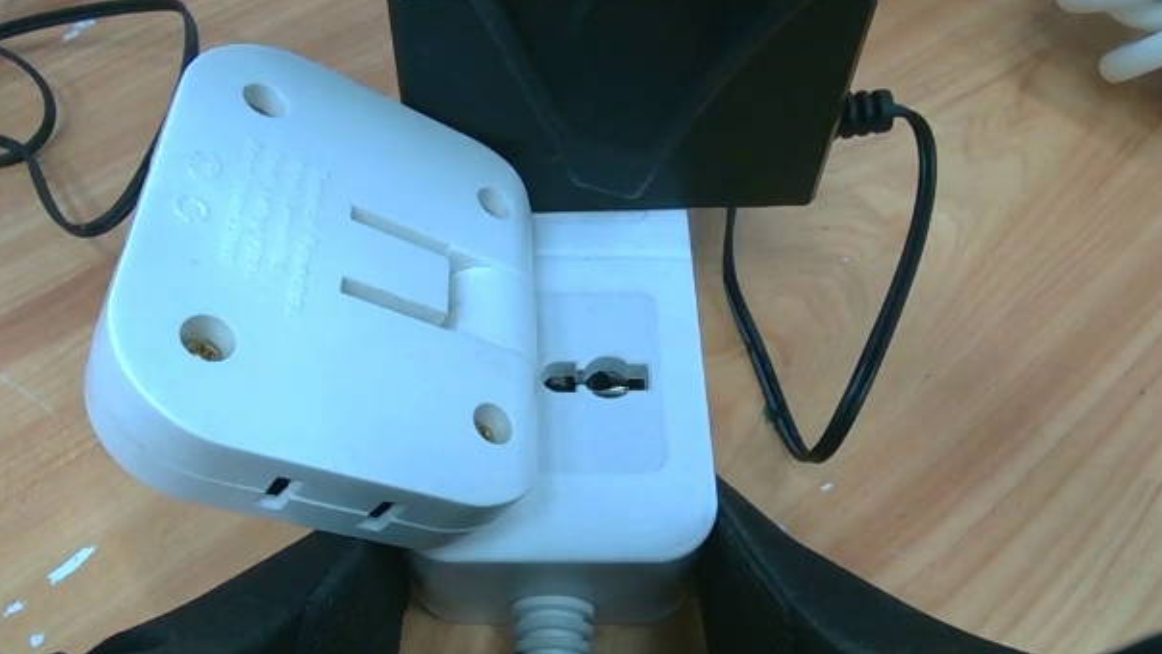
1. How wide is the plug seen at <316, 360>, for grasping purposes? I need it in cm. Return JSON.
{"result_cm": 5.3}
2. Estimate depth: the plug seen at <316, 360>. I need it in cm. Return JSON.
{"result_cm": 9.6}
